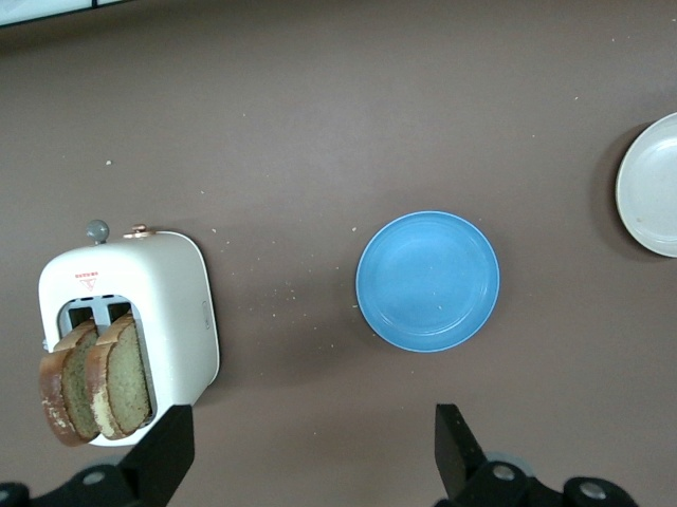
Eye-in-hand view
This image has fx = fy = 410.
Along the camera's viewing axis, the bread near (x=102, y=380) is 0.365 metres out.
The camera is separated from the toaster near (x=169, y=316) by 0.444 metres.
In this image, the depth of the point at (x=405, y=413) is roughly 0.616 metres.
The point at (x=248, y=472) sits 0.627 metres from the camera.
